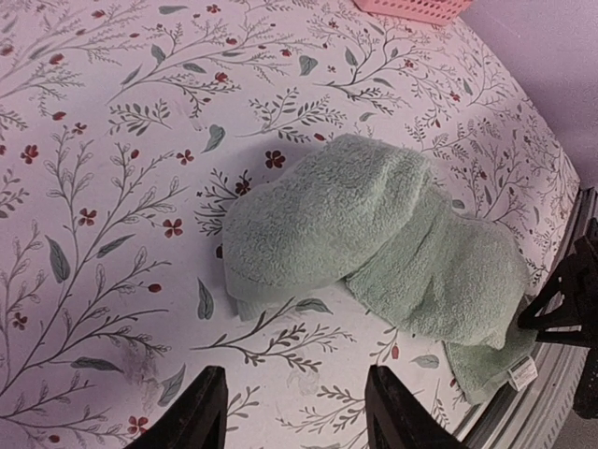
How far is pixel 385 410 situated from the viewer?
2.98 inches

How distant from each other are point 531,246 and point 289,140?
1.030 ft

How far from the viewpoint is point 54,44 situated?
0.216m

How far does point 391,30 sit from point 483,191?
248mm

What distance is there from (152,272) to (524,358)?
32.8 cm

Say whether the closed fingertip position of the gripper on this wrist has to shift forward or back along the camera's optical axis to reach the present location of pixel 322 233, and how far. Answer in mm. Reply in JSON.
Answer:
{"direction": "forward", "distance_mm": 63}

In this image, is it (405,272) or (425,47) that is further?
(425,47)

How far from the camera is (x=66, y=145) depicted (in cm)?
19.4

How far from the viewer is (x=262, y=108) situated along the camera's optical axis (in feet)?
0.840

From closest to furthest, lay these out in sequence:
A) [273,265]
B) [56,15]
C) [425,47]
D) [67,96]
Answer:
[273,265]
[67,96]
[56,15]
[425,47]

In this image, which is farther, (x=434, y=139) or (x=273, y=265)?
(x=434, y=139)

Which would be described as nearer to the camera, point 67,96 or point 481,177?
point 67,96

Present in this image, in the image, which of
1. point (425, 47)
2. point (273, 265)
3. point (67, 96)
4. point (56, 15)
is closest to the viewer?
point (273, 265)

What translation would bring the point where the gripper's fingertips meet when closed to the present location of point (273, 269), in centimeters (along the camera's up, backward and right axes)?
(2.5, -7.3, -1.2)

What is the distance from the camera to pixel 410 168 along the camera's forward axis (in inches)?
5.47

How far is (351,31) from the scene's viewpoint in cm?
33.9

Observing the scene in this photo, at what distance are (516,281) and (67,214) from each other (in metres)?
0.352

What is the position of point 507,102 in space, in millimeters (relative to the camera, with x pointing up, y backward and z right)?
(192, -418, 347)

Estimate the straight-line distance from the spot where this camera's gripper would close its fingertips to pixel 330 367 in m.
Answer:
0.121

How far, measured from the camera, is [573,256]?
0.704 ft

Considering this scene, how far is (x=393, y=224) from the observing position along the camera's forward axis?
15.1 centimetres

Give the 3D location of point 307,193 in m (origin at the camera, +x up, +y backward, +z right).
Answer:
(0.014, -0.161, 0.006)

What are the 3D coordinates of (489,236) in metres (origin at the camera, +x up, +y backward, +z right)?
(-0.014, -0.250, 0.173)

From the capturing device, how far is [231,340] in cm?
18.9

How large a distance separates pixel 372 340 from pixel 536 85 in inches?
23.63

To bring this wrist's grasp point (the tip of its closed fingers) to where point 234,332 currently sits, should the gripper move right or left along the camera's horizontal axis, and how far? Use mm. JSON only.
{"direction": "left", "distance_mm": 39}

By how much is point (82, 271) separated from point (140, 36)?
223 mm
